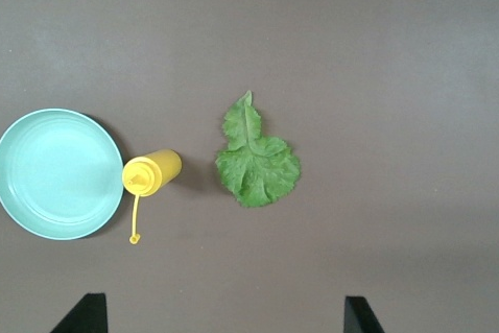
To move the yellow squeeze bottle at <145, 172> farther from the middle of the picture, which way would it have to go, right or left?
Left.

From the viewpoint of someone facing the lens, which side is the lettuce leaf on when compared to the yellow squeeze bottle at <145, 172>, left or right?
Left.

